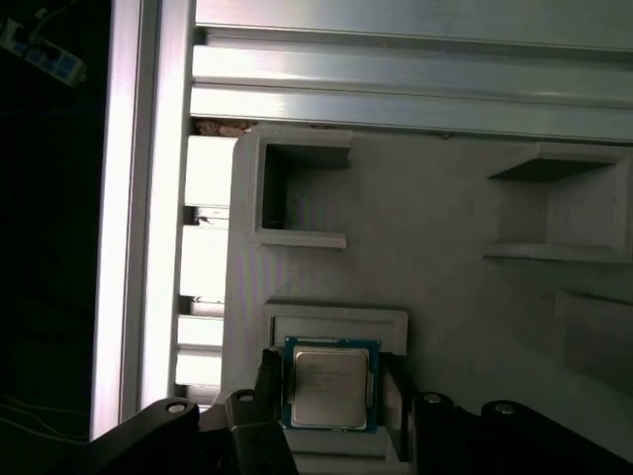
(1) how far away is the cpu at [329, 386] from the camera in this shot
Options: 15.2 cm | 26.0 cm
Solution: 15.2 cm
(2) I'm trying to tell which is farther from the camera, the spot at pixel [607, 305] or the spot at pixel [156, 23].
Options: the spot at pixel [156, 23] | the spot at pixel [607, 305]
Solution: the spot at pixel [156, 23]
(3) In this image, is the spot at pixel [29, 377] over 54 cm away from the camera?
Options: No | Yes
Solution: Yes
